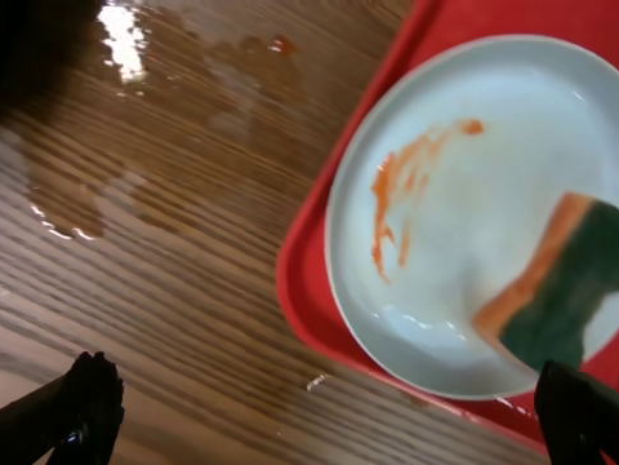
> If the gripper moved a little to the left in this view, would it get closer to the sponge?
(A) no (B) yes
(A) no
> To measure how far the sponge is from the gripper, holding the tape's zero end at the sponge, which way would the tape run as seen from the camera, left or right?
(A) left (B) right
(A) left
